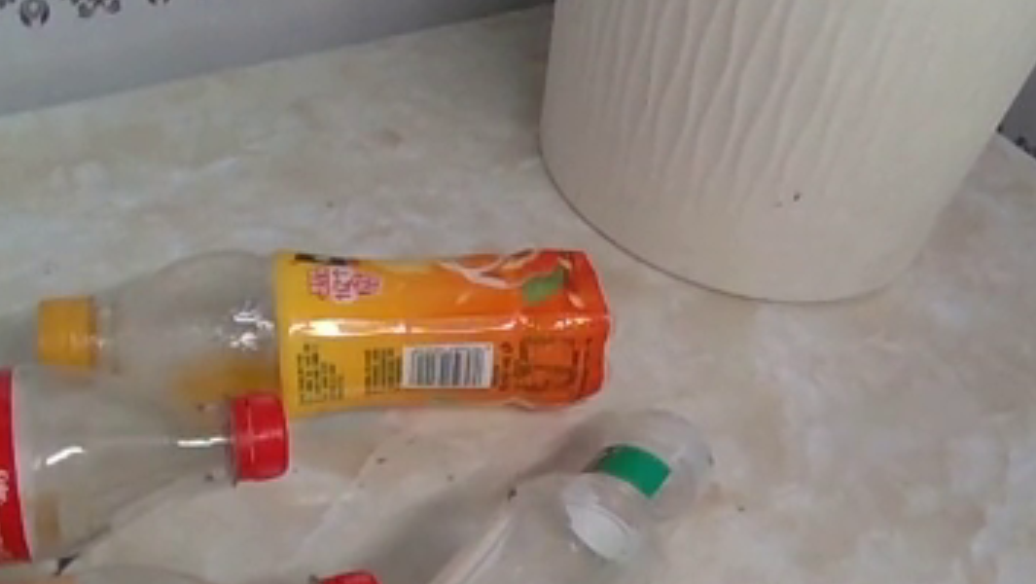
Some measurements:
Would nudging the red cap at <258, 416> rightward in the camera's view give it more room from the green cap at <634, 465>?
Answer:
no
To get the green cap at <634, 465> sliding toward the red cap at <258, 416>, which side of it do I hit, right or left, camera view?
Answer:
right
